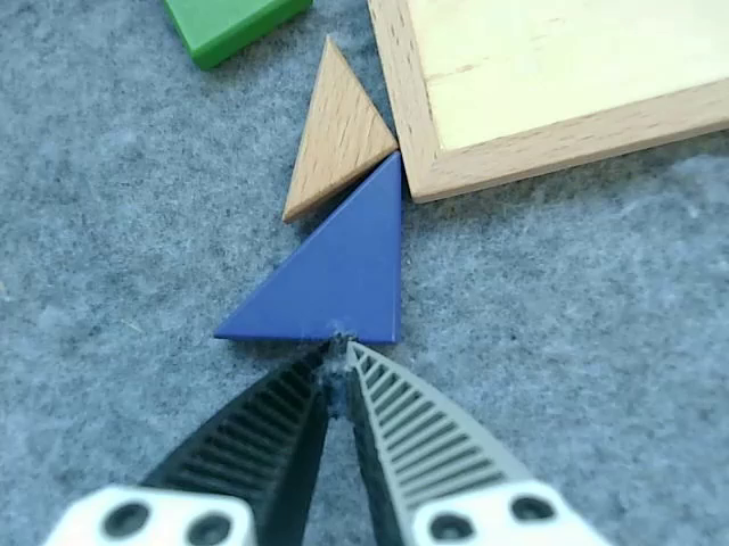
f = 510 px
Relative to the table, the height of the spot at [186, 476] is 5.2 centimeters.
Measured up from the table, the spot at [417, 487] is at 5.0 centimeters.
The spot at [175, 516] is 6.3 centimeters above the table.
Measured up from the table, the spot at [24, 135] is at 0.0 centimeters.
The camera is 12.9 centimeters above the table.
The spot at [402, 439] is 4.1 centimeters above the table.
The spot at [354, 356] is 1.7 centimeters above the table.
